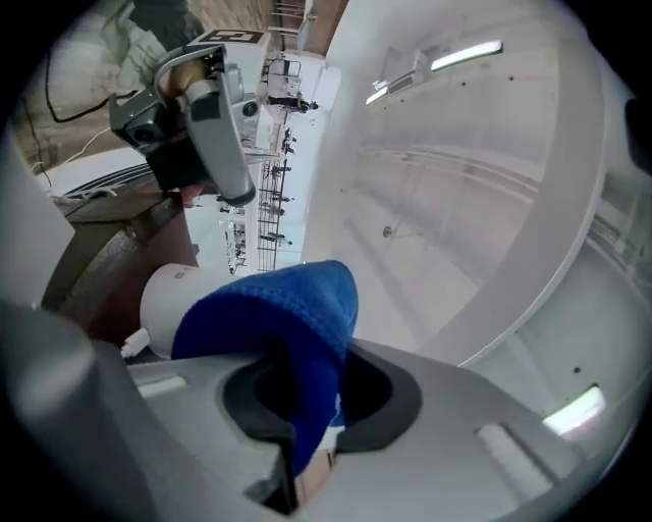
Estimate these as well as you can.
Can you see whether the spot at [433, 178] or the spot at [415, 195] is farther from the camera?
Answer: spot at [415, 195]
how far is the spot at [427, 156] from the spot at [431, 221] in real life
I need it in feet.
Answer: 4.1
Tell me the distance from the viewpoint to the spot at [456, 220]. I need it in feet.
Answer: 6.1
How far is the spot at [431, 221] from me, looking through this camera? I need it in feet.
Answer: 7.5
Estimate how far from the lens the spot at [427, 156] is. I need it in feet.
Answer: 7.2
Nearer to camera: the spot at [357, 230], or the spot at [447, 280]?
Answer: spot at [447, 280]
